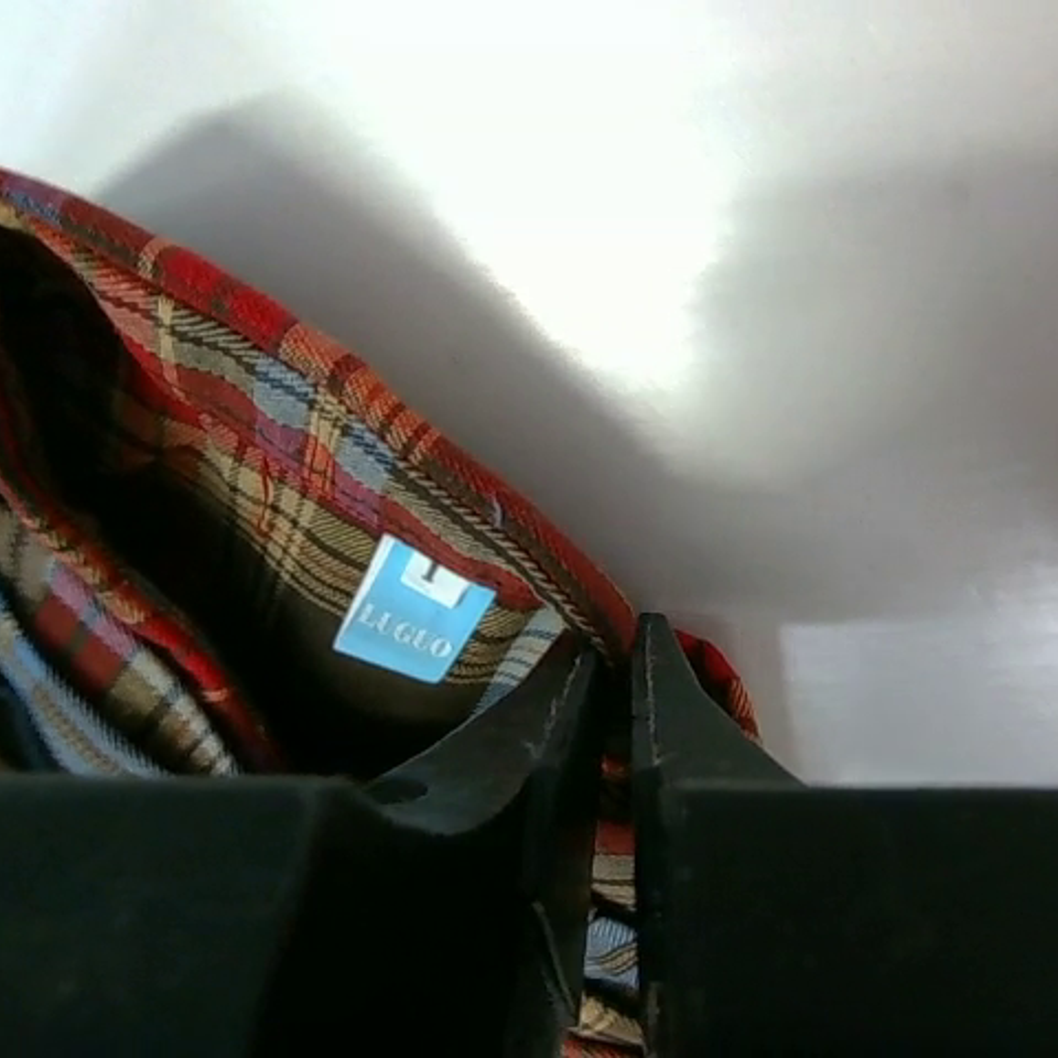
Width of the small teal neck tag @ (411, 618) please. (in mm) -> 20 mm.
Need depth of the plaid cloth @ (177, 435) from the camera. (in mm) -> 149 mm.
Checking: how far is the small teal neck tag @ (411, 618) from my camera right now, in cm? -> 14.9 cm.
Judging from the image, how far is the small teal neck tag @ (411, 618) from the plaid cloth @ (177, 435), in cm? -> 5.2 cm.
